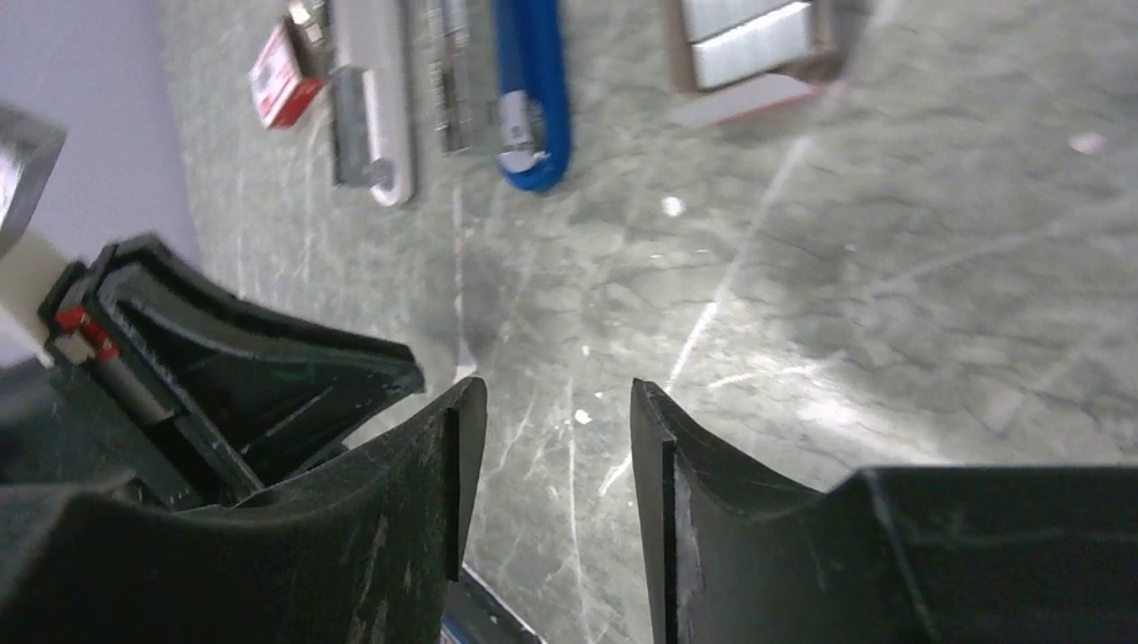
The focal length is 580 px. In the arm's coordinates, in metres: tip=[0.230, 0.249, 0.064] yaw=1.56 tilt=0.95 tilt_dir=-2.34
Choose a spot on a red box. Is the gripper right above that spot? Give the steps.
Red box: at (286, 83)
Spot straight below the gripper: (690, 343)
Offset right in the image ≈ -0.267 m
Offset up in the image ≈ 0.098 m
Image right, in the arm's axes = (cos(yaw), sin(yaw)) = (cos(1.56), sin(1.56)) = (0.011, 1.000)
Image up, in the arm's axes = (-sin(yaw), cos(yaw)) = (-1.000, 0.011)
Move = offset right × image right + offset up × image up = -0.267 × (0.011, 1.000) + 0.098 × (-1.000, 0.011) = (-0.101, -0.266) m
Target = tip + move = (0.230, 0.249) + (-0.101, -0.266) = (0.129, -0.017) m
Length of the move = √((-0.101)² + (-0.266)²) = 0.285 m
Lined up (within 0.02 m)? 0.285 ≥ 0.02, so no
